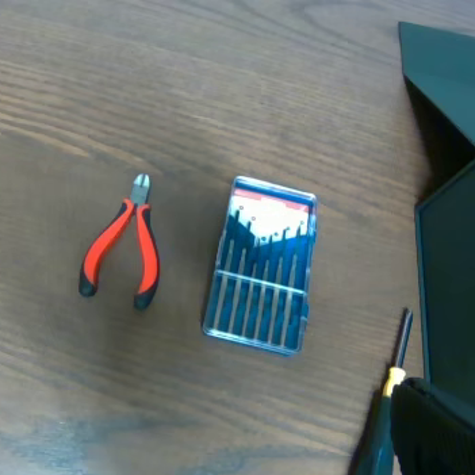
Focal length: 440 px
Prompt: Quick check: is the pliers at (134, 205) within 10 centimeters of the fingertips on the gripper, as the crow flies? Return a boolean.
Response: False

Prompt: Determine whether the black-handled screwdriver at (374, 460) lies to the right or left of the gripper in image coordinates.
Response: Right.

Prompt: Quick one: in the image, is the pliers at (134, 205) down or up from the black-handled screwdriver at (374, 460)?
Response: Up.

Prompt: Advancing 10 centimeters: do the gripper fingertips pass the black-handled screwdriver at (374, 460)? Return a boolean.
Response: False

